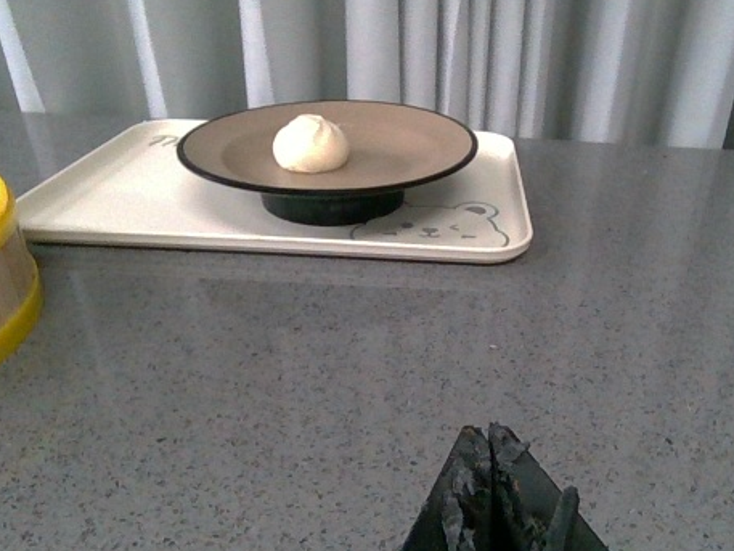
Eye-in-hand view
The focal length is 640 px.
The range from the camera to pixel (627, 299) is 38.3 centimetres.
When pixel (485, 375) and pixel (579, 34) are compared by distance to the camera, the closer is pixel (485, 375).
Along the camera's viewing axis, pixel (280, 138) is 51.0 centimetres out.
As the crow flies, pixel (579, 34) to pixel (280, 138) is 34.8 centimetres.
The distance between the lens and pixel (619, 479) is 25.4 centimetres.
